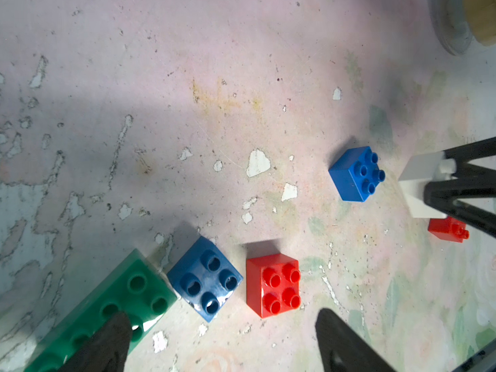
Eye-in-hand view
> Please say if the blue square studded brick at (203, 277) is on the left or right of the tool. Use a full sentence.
The lateral correction needed for the blue square studded brick at (203, 277) is to the left.
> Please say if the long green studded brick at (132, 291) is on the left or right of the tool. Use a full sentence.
The lateral correction needed for the long green studded brick at (132, 291) is to the left.
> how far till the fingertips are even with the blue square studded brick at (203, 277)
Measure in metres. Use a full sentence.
Moving straight along its axis, the tool tip reaches the level of the blue square studded brick at (203, 277) after 0.029 metres.
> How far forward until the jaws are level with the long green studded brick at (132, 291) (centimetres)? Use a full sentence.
Measured along the approach axis, the fingertips are short of the long green studded brick at (132, 291) by 1.2 centimetres.
